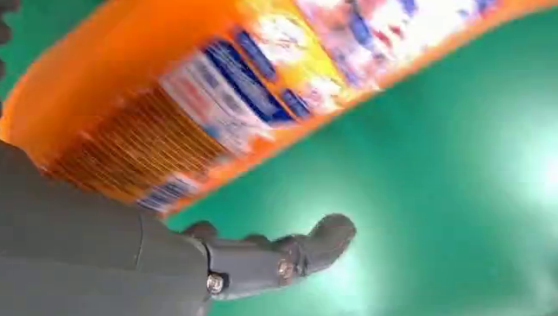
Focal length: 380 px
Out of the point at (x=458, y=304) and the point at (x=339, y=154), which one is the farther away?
That's the point at (x=458, y=304).
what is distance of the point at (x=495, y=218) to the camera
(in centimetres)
About 33.5 cm from the camera.
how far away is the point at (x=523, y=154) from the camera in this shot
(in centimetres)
Estimated at 27.2 cm.
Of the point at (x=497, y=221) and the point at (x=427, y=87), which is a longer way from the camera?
The point at (x=497, y=221), I'd say.
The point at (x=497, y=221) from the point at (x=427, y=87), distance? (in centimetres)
That's roughly 19.8 cm.
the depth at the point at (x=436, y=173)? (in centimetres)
Looks like 26.9 cm.
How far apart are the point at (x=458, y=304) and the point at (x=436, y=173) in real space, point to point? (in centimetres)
30.6 cm
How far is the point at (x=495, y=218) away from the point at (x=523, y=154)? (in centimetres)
Best guess: 8.4 cm.
